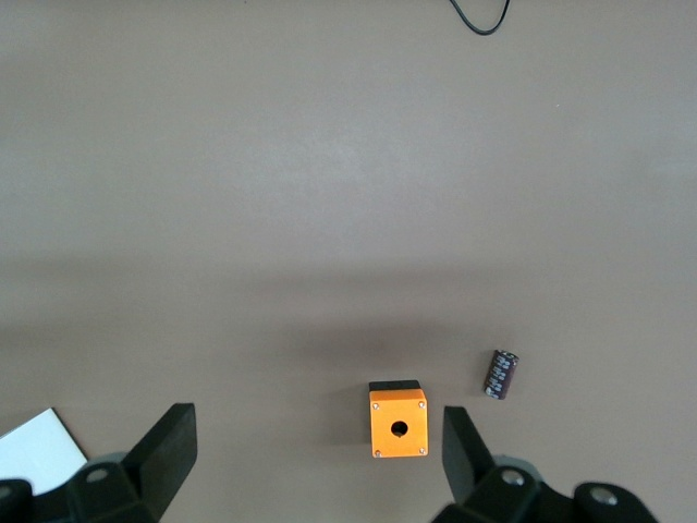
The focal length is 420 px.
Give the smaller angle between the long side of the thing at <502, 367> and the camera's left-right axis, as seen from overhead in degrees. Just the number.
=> 73
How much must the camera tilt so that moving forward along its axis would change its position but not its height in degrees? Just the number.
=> 83
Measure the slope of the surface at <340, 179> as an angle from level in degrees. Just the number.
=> 0
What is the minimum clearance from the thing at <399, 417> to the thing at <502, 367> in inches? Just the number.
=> 3.5
